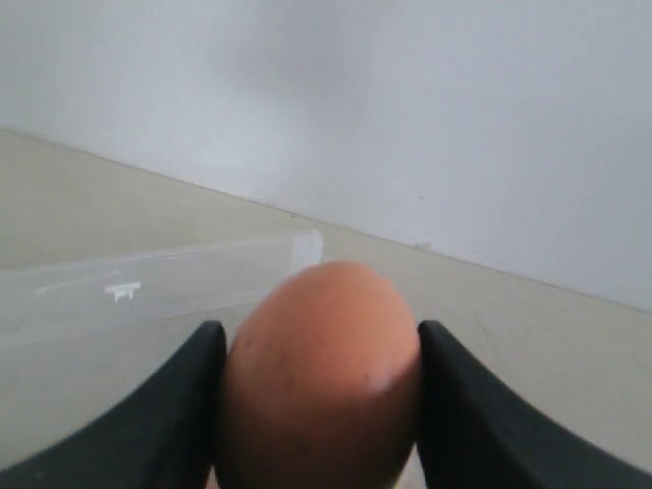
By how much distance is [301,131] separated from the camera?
22.00 inches

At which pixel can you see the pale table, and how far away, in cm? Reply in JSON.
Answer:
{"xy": [531, 337], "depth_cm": 46.9}

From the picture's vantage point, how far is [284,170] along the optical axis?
0.595m

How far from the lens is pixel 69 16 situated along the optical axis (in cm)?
60.9

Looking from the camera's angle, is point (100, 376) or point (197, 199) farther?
point (197, 199)

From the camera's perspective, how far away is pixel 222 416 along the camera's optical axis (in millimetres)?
99

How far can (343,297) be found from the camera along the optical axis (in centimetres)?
9.8

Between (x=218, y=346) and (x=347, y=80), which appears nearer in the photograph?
(x=218, y=346)

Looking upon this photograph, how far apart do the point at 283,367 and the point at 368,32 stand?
441 millimetres

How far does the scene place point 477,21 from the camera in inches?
17.09

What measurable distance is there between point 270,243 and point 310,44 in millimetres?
204

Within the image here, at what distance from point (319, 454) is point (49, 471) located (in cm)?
4.1

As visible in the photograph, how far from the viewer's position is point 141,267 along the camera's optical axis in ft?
1.500

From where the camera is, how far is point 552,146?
464 millimetres

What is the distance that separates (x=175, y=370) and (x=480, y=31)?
0.428 m

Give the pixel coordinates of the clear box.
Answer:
[302, 250]

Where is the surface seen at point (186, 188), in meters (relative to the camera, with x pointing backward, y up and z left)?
(-0.661, 0.046, 0.181)

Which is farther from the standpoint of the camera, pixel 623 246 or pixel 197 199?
pixel 197 199

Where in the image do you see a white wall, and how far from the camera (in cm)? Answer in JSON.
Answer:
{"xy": [409, 123], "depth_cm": 50.5}

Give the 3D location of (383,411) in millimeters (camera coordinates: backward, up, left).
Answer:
(-89, -33, -10)
